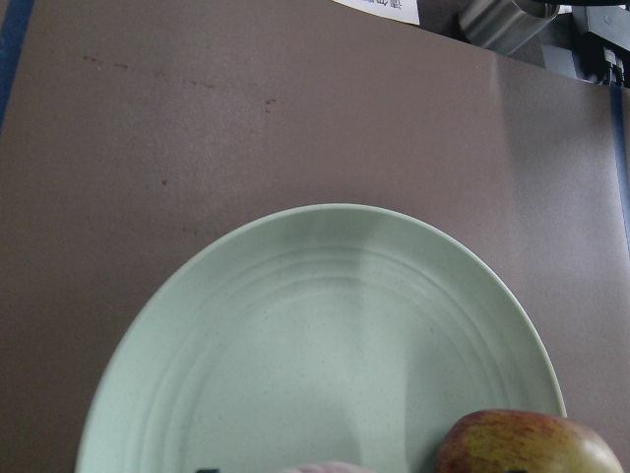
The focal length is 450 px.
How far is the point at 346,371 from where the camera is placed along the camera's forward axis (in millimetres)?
225

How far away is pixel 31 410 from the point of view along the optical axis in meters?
0.180

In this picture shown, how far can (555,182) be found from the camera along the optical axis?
0.322 meters

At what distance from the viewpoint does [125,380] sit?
17.3cm

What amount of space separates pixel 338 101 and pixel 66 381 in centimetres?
20.1

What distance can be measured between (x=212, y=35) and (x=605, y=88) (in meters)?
0.320

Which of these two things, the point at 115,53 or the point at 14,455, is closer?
the point at 14,455

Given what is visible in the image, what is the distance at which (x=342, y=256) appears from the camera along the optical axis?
9.13 inches

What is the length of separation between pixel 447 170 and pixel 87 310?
0.712ft

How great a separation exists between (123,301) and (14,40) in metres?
0.135

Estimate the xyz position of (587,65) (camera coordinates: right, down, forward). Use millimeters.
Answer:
(282, -177, 473)

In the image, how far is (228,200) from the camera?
23.2 cm

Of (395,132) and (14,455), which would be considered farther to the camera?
(395,132)

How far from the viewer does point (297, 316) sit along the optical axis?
222mm

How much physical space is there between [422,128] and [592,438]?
0.190 m

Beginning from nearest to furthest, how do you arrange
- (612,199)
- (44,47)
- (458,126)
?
1. (44,47)
2. (458,126)
3. (612,199)

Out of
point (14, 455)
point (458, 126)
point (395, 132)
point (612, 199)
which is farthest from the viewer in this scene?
point (612, 199)

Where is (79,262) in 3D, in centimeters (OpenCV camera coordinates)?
(-10.4, 1.2, 20.0)

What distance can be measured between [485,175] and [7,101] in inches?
10.63

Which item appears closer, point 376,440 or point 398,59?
point 376,440

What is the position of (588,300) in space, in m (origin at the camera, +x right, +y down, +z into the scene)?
(0.182, 0.044, 0.304)

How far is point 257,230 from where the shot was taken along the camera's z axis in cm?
20.3

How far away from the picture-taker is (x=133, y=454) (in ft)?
0.573
